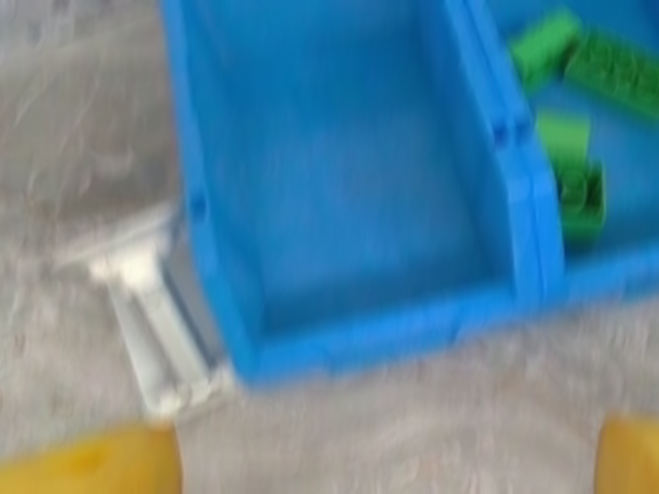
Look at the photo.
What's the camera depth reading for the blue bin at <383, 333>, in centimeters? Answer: 37.9
